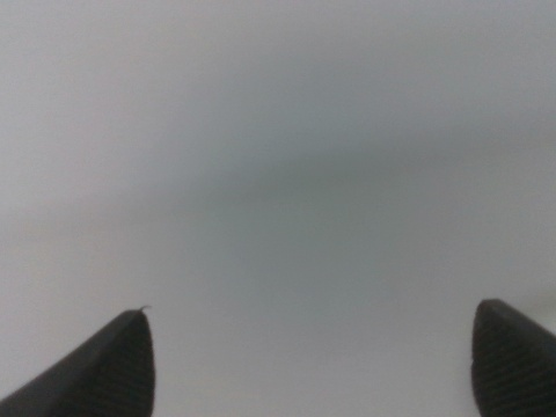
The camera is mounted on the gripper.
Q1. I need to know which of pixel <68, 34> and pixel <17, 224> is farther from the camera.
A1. pixel <17, 224>

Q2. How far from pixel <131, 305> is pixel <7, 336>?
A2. 0.098m

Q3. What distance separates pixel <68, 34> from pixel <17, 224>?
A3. 0.195m

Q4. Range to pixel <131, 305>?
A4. 0.441m

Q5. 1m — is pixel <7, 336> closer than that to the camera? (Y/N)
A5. Y

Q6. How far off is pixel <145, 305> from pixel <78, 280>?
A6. 0.065m

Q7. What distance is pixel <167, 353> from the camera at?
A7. 0.416m

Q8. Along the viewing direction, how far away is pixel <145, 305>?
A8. 0.440m

